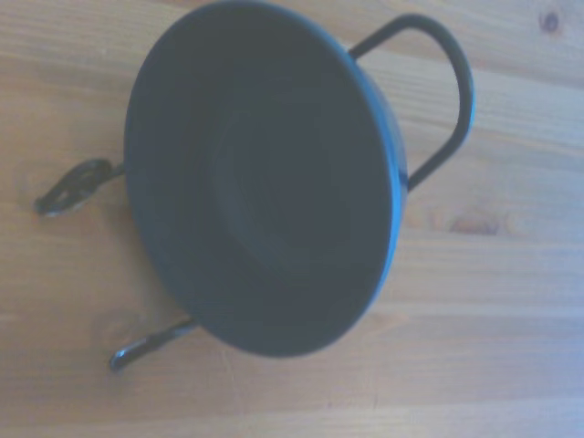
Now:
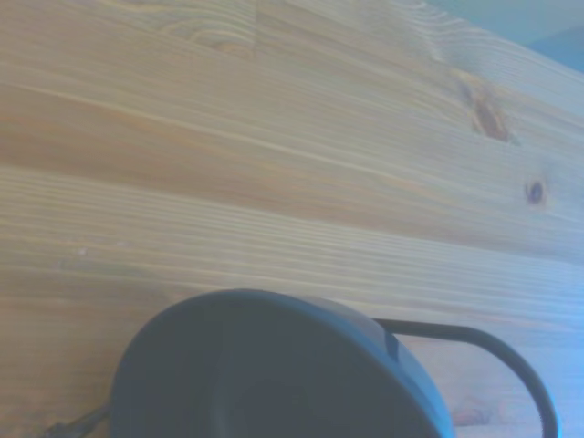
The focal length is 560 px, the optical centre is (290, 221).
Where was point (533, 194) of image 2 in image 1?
[548, 24]
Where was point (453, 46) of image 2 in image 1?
out of view
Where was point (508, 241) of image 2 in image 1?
[521, 68]
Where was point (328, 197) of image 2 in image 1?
[328, 18]
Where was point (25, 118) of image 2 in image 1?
out of view
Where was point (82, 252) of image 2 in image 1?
[102, 51]
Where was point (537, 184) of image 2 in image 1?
[552, 15]
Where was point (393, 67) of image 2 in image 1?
out of view
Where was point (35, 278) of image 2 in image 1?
[64, 69]
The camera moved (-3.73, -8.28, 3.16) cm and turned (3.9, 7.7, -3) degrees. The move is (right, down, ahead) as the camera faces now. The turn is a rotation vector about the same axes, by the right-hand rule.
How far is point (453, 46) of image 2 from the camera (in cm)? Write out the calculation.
Same point in image 1: out of view, so can't triangulate
Depth ≈ 38.8 cm
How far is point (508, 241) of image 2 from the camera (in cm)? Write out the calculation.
Same point in image 1: (521, 68)
Lens distortion: small
Corrected for the turn = (521, 68) rotated by (-3.9, -7.7, 3) degrees = (441, 124)
Parallax in y = 124 − 241 = -117 px
Pixels from centre = 124 − 221 = -97 px
Depth = (focal length × move down − pixels from centre × move ahead) ÷ parallax = (560 × (-8.28) − (-97) × 3.16) ÷ (-117) = (-4636.8 − (-306.52)) ÷ (-117) = -4330.28 ÷ (-117) = 37.0 cm
